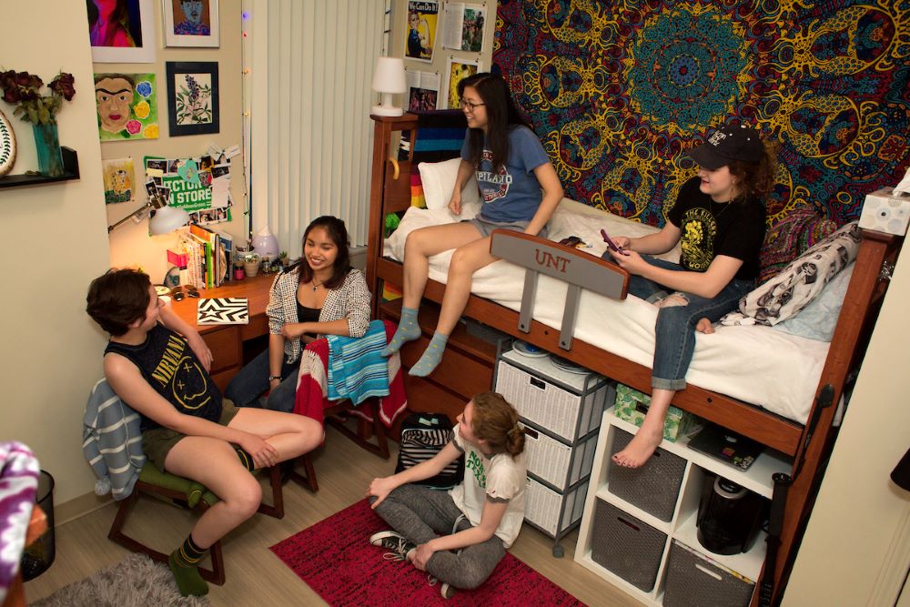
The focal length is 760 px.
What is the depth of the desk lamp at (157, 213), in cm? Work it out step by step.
Endpoints: (108, 231), (189, 214)
Physical span: about 31.7 cm
Apparent span = sqrt((189 - 108)^2 + (231 - 214)^2) = 83 px
Depth = focal length * physical span / apparent span = 760 * 31.7 / 83 = 290.3 cm
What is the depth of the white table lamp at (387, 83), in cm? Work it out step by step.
Endpoints: (390, 57), (388, 116)
Physical span: about 25.5 cm
Apparent span = sqrt((390 - 388)^2 + (116 - 57)^2) = 59 px
Depth = focal length * physical span / apparent span = 760 * 25.5 / 59 = 328.5 cm
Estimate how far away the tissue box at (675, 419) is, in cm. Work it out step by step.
Endpoints: (615, 394), (698, 430)
Physical span: about 29.7 cm
Apparent span = sqrt((698 - 615)^2 + (430 - 394)^2) = 90 px
Depth = focal length * physical span / apparent span = 760 * 29.7 / 90 = 250.8 cm
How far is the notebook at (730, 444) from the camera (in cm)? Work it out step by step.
Endpoints: (695, 433), (757, 458)
Physical span: about 21.1 cm
Apparent span = sqrt((757 - 695)^2 + (458 - 433)^2) = 67 px
Depth = focal length * physical span / apparent span = 760 * 21.1 / 67 = 239.3 cm
